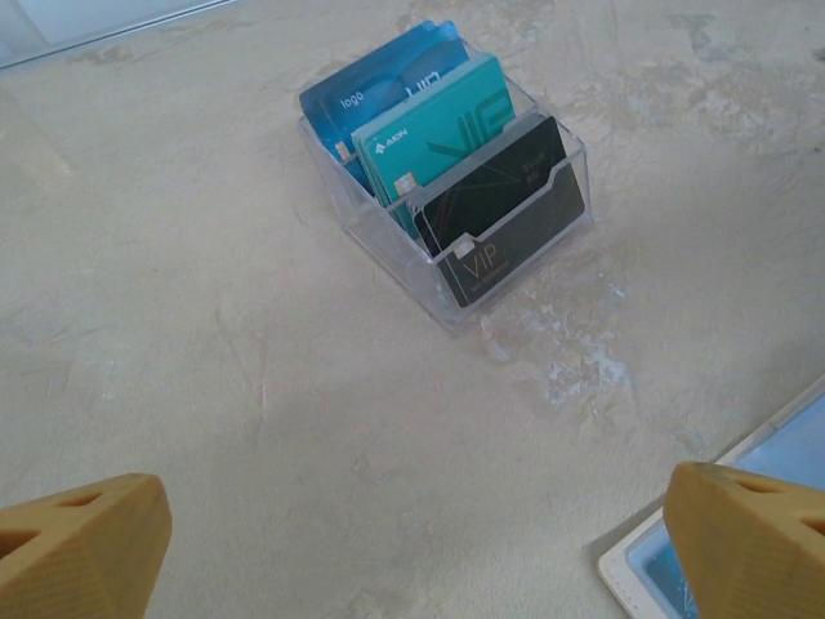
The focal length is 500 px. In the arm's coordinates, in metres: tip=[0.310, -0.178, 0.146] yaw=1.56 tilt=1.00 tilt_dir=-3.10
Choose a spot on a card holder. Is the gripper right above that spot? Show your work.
Card holder: at (459, 283)
Spot straight below the gripper: (434, 554)
Error right in the image: about 0.015 m
Error up in the image: about 0.113 m
Image right, in the arm's axes = (cos(yaw), sin(yaw)) = (cos(1.56), sin(1.56)) = (0.011, 1.000)
Image up, in the arm's axes = (-sin(yaw), cos(yaw)) = (-1.000, 0.011)
Move = error right * image right + error up * image up = 0.015 * (0.011, 1.000) + 0.113 * (-1.000, 0.011) = (-0.113, 0.016) m
Target = tip + move = (0.310, -0.178) + (-0.113, 0.016) = (0.197, -0.162) m
Length of the move = sqrt((-0.113)^2 + 0.016^2) = 0.114 m
Lined up (within 0.02 m)? 0.114 >= 0.02, so no
